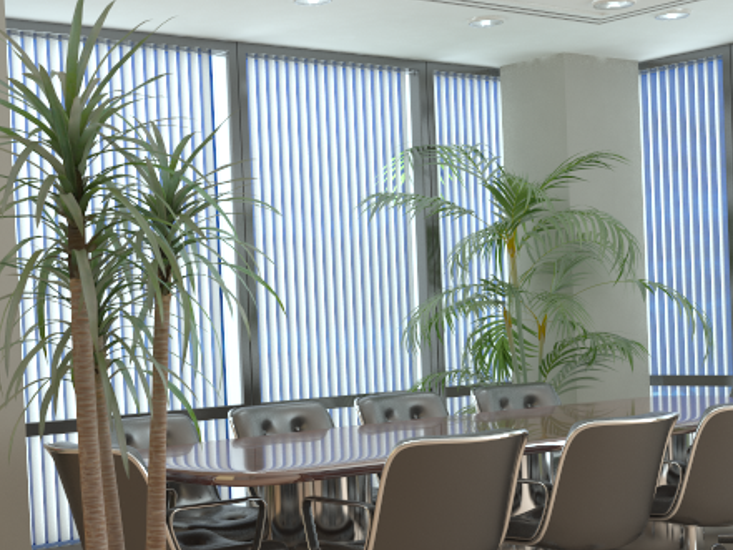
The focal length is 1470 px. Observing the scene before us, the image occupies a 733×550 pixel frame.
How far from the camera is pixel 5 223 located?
7.37 metres

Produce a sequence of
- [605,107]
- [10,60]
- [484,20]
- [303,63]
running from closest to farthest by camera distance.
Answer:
[10,60]
[484,20]
[303,63]
[605,107]

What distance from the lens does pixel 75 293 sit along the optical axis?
11.0ft

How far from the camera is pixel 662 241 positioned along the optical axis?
10842mm

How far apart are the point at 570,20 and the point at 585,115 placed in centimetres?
139

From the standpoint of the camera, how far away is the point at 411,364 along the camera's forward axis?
403 inches

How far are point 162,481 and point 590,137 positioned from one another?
288 inches

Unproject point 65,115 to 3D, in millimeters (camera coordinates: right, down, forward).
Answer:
(-683, -361, 3321)

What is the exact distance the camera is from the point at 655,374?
35.3 ft

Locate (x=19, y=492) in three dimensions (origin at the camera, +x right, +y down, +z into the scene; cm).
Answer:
(-177, 111, 733)

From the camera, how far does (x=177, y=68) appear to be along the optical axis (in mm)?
9080

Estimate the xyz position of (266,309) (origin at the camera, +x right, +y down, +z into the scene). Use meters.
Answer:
(-0.65, 0.23, 9.44)

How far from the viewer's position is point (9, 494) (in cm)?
729

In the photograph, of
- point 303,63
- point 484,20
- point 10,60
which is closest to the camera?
point 10,60

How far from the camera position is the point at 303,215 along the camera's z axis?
31.8 ft

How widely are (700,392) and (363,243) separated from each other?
2.72m

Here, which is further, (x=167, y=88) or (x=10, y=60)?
(x=167, y=88)

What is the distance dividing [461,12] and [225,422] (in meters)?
2.88

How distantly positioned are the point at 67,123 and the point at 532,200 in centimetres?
630

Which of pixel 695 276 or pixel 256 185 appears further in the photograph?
pixel 695 276

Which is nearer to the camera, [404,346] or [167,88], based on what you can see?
[167,88]

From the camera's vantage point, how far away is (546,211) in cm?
1035

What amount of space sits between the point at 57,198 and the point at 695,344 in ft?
25.6
